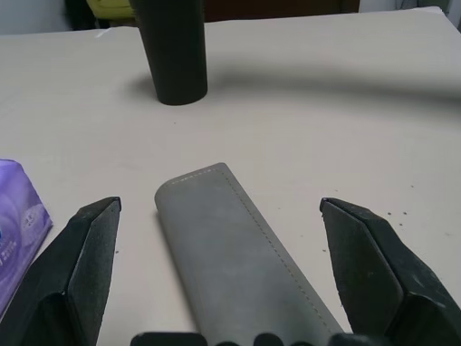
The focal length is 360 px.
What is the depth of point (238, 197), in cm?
22.7
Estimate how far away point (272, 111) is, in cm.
37.0
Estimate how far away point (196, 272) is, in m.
0.187
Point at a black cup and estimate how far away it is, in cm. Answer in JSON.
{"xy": [168, 5], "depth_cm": 33.7}
